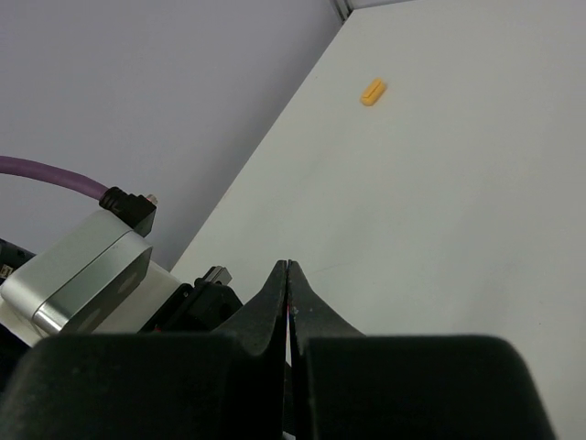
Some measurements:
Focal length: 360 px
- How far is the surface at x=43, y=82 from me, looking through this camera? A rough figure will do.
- Approximately 48 centimetres.
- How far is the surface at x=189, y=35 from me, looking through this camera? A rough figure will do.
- Approximately 59 centimetres.
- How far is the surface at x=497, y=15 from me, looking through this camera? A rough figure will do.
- Approximately 53 centimetres.
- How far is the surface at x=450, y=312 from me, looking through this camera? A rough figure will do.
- Approximately 36 centimetres.
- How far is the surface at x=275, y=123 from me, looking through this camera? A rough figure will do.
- Approximately 69 centimetres.
